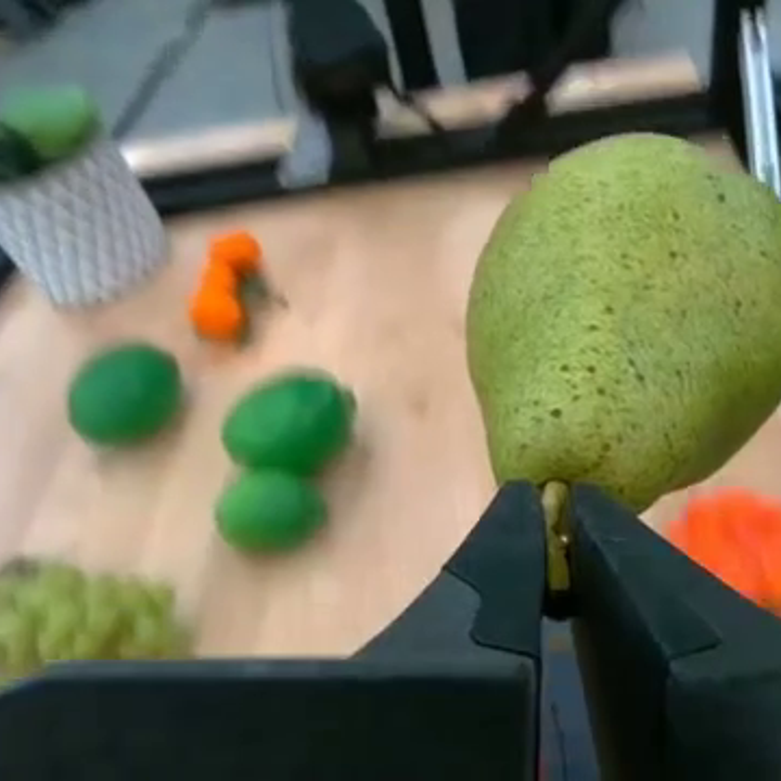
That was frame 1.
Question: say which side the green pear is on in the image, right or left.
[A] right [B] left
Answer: A

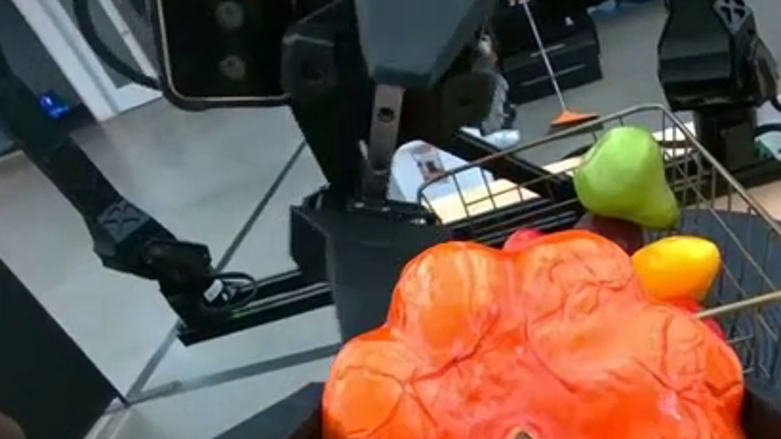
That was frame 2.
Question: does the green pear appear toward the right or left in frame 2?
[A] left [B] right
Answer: B

